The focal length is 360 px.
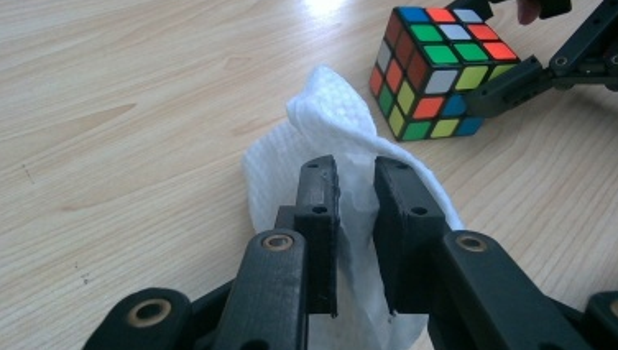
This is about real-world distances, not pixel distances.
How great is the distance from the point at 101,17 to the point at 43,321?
0.223 meters

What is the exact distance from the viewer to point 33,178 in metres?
0.179

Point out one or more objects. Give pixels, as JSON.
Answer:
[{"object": "white crumpled paper wipe", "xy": [334, 143]}]

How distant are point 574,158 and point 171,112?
0.257 metres

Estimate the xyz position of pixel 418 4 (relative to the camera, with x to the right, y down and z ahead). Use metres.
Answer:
(0.104, -0.163, 0.336)

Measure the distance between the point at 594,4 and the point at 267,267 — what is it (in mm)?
494

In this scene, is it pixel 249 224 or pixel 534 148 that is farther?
pixel 534 148

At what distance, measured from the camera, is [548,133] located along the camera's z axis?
23.9 cm

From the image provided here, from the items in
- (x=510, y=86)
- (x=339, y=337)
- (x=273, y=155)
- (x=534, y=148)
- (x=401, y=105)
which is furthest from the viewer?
(x=534, y=148)

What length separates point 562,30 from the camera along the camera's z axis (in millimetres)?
335

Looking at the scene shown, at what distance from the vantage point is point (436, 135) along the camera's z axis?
219 millimetres

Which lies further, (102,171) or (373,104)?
(373,104)

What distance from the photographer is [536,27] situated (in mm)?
333

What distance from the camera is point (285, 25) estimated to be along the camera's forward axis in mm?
287

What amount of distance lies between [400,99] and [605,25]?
0.331 ft

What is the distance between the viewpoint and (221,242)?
167 mm

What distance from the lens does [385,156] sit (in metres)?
0.104

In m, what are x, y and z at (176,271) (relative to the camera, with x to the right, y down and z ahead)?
(-0.057, 0.042, 0.157)
